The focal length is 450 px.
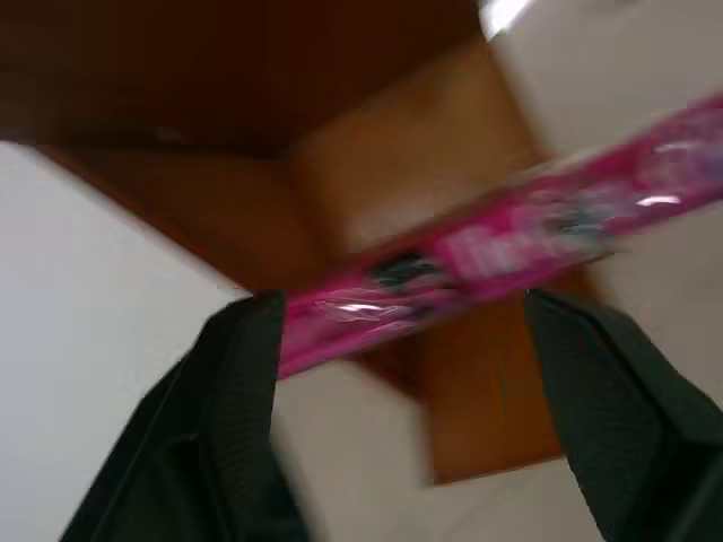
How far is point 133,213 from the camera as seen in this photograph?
22.1cm

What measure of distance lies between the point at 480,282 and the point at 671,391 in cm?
11.0

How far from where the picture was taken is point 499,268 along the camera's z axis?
171 mm

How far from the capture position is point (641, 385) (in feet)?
0.212

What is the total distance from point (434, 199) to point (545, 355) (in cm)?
23.6

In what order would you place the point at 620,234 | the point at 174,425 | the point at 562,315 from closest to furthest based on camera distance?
the point at 174,425, the point at 562,315, the point at 620,234

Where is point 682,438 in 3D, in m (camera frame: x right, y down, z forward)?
(0.043, 0.022, 0.058)

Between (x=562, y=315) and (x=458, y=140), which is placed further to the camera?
(x=458, y=140)

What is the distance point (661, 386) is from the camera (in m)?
0.064

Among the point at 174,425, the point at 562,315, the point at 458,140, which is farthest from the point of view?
the point at 458,140

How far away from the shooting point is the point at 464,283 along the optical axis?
174mm

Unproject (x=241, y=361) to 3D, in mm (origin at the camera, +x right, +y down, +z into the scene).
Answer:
(-20, 15, 73)

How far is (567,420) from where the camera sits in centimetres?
8.5

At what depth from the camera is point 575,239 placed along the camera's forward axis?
16.3cm

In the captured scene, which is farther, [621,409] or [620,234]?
[620,234]

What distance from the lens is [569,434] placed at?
0.084 m

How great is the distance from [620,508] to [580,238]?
0.373 ft

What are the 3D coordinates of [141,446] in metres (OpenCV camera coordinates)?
(-0.031, 0.024, 0.061)

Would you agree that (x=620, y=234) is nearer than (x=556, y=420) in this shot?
No

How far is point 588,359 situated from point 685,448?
0.020m

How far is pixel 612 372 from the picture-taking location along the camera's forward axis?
69 millimetres

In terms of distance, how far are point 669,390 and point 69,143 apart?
0.227 meters
